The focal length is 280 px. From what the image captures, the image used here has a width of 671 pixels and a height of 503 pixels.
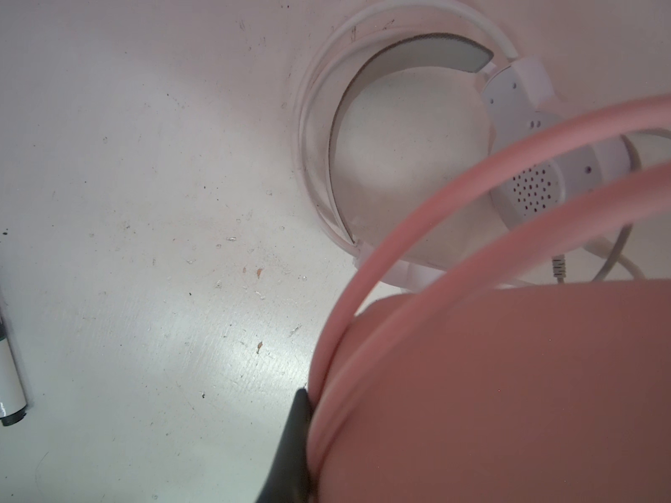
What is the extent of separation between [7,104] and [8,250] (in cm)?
9.9

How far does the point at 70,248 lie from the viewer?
0.203 m

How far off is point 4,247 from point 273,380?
232 mm

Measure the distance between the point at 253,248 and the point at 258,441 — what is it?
0.568ft

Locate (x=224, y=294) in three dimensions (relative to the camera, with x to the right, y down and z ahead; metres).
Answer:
(-0.095, 0.034, 0.234)

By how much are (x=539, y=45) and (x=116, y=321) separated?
1.382ft

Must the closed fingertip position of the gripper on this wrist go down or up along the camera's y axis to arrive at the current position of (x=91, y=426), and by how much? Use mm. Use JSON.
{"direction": "down", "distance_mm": 92}

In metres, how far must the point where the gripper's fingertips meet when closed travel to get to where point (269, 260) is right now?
0.157

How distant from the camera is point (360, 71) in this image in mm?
185

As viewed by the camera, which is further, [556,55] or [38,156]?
[556,55]

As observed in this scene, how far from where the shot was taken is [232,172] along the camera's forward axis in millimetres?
219

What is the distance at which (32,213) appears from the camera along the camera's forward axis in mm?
194

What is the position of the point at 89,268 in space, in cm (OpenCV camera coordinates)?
(-19.5, 1.3, 20.9)

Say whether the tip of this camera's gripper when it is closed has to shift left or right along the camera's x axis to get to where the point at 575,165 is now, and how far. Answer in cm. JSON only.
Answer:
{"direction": "right", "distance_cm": 15.3}

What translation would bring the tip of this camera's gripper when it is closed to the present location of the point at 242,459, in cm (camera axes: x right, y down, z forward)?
(-8.1, 13.4, 16.8)

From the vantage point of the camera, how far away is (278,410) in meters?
0.262

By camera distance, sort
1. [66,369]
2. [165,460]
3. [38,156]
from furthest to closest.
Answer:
[165,460], [66,369], [38,156]

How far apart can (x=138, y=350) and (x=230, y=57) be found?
0.234 metres

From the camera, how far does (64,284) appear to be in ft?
0.678

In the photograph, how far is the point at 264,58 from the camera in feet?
0.692

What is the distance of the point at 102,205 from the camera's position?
0.203 meters

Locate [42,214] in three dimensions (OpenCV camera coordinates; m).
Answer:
(-0.222, -0.026, 0.196)

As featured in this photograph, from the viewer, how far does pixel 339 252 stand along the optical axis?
0.816ft

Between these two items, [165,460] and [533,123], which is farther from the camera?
[165,460]

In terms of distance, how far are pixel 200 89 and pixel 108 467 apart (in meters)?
0.313

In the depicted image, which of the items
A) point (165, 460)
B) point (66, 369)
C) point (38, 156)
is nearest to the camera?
point (38, 156)

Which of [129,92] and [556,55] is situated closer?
[129,92]
